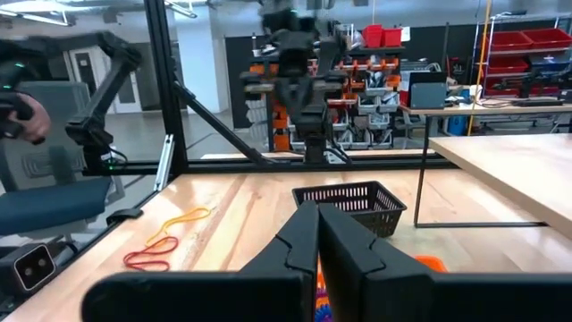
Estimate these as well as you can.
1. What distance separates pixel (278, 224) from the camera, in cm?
50.9 centimetres
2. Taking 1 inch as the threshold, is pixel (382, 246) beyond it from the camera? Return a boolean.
True
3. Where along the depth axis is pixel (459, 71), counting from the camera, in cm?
355.3 centimetres
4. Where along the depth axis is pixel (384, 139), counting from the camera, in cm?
227.9 centimetres
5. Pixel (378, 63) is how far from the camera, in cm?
209.8 centimetres
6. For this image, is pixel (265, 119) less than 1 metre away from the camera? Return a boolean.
False
